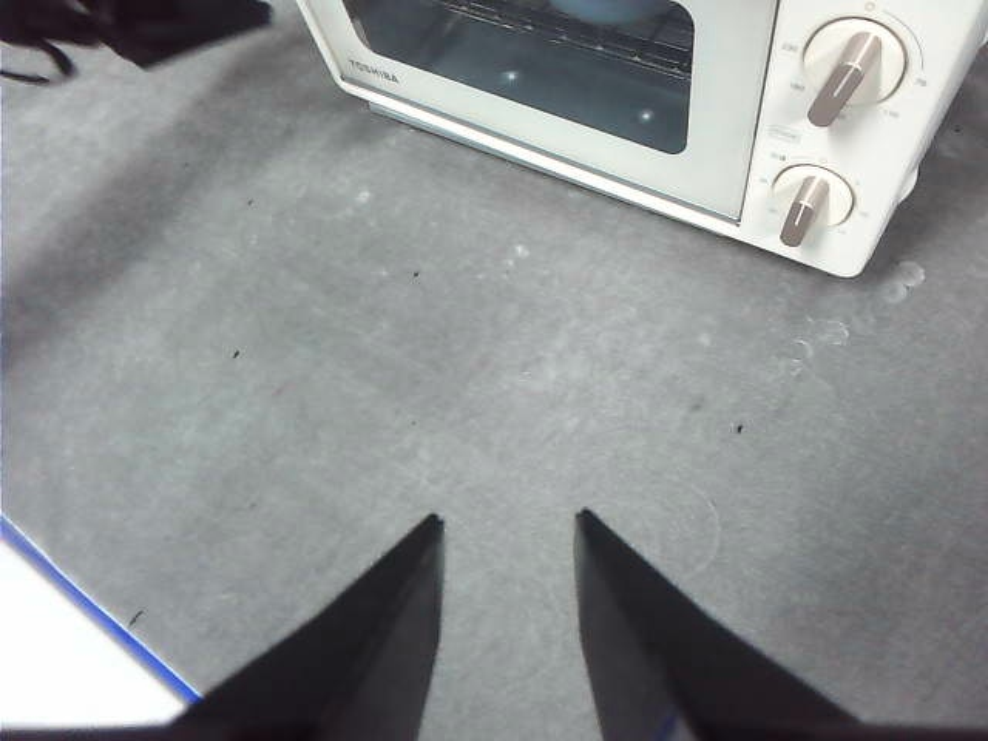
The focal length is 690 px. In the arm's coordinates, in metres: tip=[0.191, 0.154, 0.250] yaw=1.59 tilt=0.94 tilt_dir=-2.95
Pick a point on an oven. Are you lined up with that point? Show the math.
Oven: at (727, 139)
Spot straight below the gripper: (616, 692)
Offset right in the image ≈ 0.076 m
Offset up in the image ≈ 0.226 m
Image right, in the arm's axes = (cos(yaw), sin(yaw)) = (cos(1.59), sin(1.59)) = (-0.019, 1.000)
Image up, in the arm's axes = (-sin(yaw), cos(yaw)) = (-1.000, -0.019)
Move = offset right × image right + offset up × image up = 0.076 × (-0.019, 1.000) + 0.226 × (-1.000, -0.019) = (-0.227, 0.072) m
Goal = tip + move = (0.191, 0.154) + (-0.227, 0.072) = (-0.036, 0.226) m
Distance to move = √((-0.227)² + 0.072²) = 0.238 m
Lined up (within 0.02 m)? 0.238 ≥ 0.02, so no
